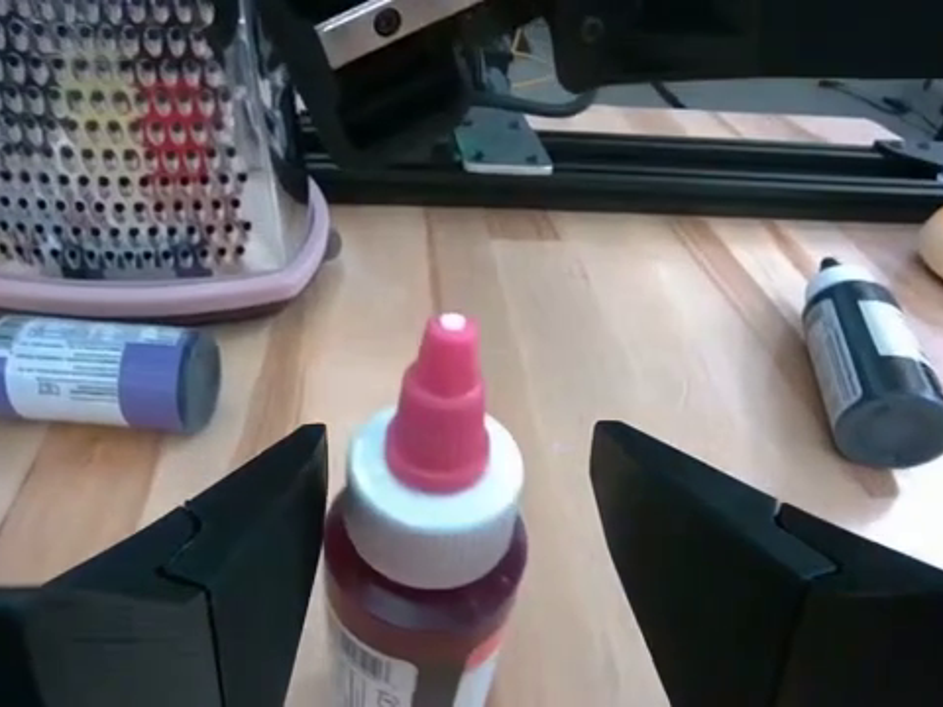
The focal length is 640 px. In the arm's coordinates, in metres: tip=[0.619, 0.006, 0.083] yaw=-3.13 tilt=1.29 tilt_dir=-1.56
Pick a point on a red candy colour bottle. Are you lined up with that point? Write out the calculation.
Red candy colour bottle: pixel (425, 523)
Where the gripper would land, going straight down: (451, 701)
Offset right in the image: about -0.009 m
Offset up in the image: about -0.021 m (measured in the arm's xy plane; from this camera angle, the point appears above the landing spot)
Image right, in the arm's axes = (cos(yaw), sin(yaw)) = (cos(-3.13), sin(-3.13)) = (-1.000, -0.012)
Image up, in the arm's axes = (-sin(yaw), cos(yaw)) = (0.012, -1.000)
Move = offset right * image right + offset up * image up = -0.009 * (-1.000, -0.012) + (-0.021) * (0.012, -1.000) = (0.009, 0.021) m
Goal = tip + move = (0.619, 0.006) + (0.009, 0.021) = (0.628, 0.027) m
Distance to move = sqrt(0.009^2 + 0.021^2) = 0.023 m
Lined up (within 0.02 m)? 0.023 >= 0.02, so no
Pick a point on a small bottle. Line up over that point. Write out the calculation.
Small bottle: pixel (46, 370)
Where the gripper would land, going straight down: (451, 701)
Offset right in the image: about -0.129 m
Offset up in the image: about 0.084 m
Image right, in the arm's axes = (cos(yaw), sin(yaw)) = (cos(-3.13), sin(-3.13)) = (-1.000, -0.012)
Image up, in the arm's axes = (-sin(yaw), cos(yaw)) = (0.012, -1.000)
Move = offset right * image right + offset up * image up = -0.129 * (-1.000, -0.012) + 0.084 * (0.012, -1.000) = (0.130, -0.082) m
Goal = tip + move = (0.619, 0.006) + (0.130, -0.082) = (0.749, -0.076) m
Distance to move = sqrt(0.130^2 + (-0.082)^2) = 0.154 m
Lined up before moving (within 0.02 m)? 0.154 >= 0.02, so no
